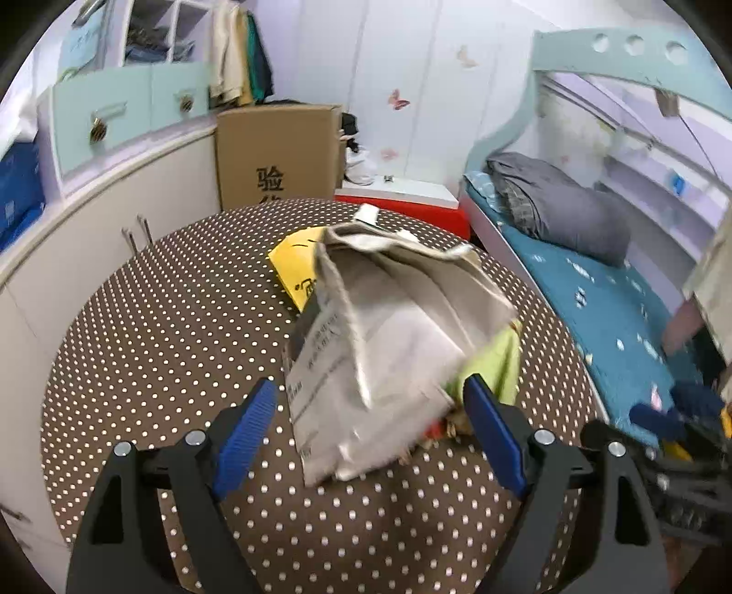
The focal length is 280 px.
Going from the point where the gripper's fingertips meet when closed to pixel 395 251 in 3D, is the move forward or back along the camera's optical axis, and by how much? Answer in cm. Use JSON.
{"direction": "back", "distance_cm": 2.2}

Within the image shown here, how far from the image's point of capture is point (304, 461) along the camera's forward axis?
14.5 centimetres

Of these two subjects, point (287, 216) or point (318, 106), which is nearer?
point (287, 216)

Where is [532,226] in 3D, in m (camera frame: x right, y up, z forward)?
(0.747, 0.361, 1.095)

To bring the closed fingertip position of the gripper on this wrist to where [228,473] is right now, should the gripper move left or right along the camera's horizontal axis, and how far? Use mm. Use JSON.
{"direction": "left", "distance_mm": 40}

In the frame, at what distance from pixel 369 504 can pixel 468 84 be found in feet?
5.992

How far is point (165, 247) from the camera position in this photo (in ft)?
0.972

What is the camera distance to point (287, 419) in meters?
0.170

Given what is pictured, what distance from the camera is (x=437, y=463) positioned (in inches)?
6.21

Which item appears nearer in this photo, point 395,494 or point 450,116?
point 395,494

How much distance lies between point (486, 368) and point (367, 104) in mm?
1633

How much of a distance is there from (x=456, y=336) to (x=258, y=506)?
0.145m

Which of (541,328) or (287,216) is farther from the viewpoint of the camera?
(287,216)

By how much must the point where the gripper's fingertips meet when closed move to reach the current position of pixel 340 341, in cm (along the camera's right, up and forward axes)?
(-1.4, 1.7, 0.4)

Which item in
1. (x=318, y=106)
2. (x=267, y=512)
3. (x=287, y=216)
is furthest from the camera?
(x=318, y=106)

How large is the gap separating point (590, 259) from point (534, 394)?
56.63 inches

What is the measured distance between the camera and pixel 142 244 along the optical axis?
54.5 cm

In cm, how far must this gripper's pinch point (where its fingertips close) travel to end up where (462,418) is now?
6.9

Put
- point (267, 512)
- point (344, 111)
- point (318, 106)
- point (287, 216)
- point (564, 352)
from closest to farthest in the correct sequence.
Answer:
point (267, 512)
point (564, 352)
point (287, 216)
point (318, 106)
point (344, 111)

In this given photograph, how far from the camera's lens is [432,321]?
0.349 feet

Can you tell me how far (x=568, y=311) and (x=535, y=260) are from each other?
30.0 cm

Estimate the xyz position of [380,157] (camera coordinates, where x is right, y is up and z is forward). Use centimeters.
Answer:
(6.7, 87.9, 151.5)

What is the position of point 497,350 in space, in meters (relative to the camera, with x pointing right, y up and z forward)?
(0.072, -0.025, 0.146)

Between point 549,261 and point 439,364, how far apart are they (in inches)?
46.77

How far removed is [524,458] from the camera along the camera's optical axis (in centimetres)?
6.1

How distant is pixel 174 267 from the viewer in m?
0.269

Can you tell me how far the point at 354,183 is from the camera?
55.00 inches
